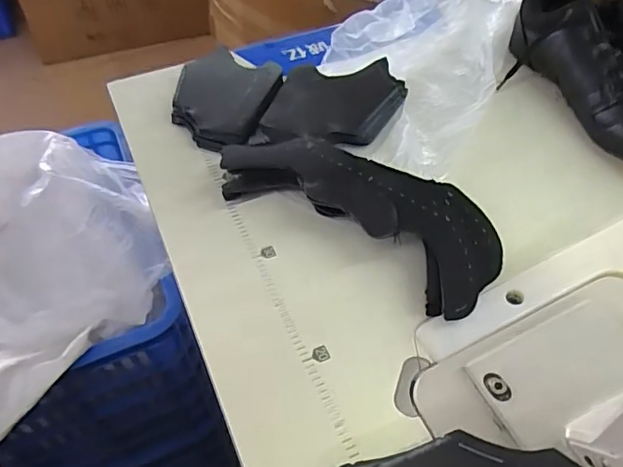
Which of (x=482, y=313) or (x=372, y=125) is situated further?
(x=372, y=125)

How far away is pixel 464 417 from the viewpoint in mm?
329

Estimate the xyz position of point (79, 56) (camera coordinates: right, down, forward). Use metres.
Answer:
(-0.889, -0.679, 2.030)

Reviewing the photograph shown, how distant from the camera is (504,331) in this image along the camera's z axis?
35.8 centimetres

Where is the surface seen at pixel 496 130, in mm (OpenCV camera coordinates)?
(174, -97, 496)

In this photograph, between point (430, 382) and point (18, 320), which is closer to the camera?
point (430, 382)

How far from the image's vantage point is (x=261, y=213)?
45.0 centimetres

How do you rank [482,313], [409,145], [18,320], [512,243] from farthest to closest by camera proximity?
[18,320], [409,145], [512,243], [482,313]

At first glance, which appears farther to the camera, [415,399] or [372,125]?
[372,125]

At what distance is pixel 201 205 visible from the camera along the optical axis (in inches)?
17.95

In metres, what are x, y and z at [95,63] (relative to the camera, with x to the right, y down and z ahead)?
(-0.782, -0.618, 1.916)

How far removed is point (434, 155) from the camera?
0.48 metres

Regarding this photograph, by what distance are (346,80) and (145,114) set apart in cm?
21.0

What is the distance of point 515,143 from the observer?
1.606 ft

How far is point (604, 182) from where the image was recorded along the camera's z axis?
47.3 cm

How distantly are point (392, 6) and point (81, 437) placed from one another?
2.078 feet

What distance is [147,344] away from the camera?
57.8cm

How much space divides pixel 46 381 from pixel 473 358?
0.40m

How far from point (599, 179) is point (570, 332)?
193 mm

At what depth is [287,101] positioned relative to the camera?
0.50 metres

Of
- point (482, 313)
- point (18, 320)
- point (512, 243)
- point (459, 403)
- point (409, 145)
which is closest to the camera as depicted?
point (459, 403)

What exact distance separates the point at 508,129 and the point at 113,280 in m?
0.46

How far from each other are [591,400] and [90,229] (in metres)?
0.53
